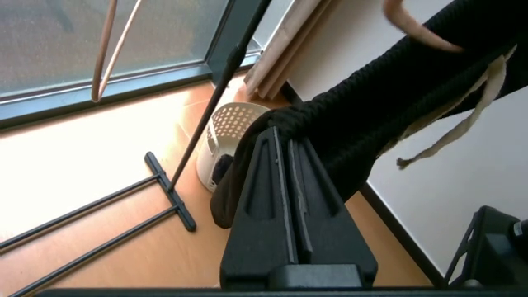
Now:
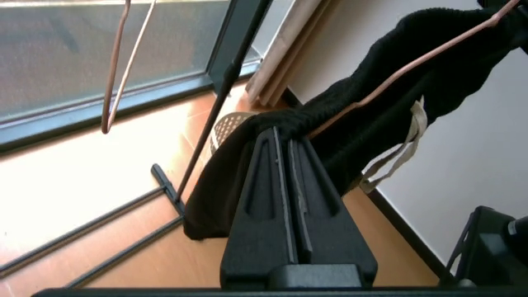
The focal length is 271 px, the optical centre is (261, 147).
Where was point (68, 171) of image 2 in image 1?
[58, 155]
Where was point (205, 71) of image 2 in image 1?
[203, 60]
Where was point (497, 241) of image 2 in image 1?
[502, 241]
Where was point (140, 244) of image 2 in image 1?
[131, 233]
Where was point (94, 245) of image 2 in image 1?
[83, 232]
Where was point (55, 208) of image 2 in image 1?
[43, 193]
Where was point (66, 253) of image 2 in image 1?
[53, 240]
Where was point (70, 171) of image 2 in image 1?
[60, 155]
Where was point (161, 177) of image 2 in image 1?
[155, 166]
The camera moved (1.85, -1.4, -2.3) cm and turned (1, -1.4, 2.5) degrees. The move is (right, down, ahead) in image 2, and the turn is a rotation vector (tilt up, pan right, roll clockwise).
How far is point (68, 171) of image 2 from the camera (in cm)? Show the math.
In image 1: (58, 155)
Lens distortion: small
With the camera's turn undone = (58, 155) rotated by (-1, 1.4, -2.5) degrees = (69, 168)
Parallax in y = 168 - 171 = -3 px, too small to triangulate
Depth by eye ≈ 114.1 cm
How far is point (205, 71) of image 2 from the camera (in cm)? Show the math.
In image 1: (203, 60)
Lens distortion: small
With the camera's turn undone = (203, 60) rotated by (-1, 1.4, -2.5) degrees = (207, 68)
Parallax in y = 68 - 71 = -3 px, too small to triangulate
Depth by eye ≈ 166.7 cm
